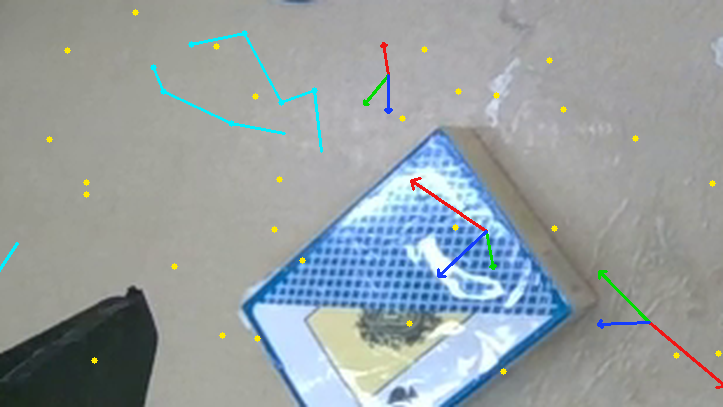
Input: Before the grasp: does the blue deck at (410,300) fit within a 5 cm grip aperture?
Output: Nope.
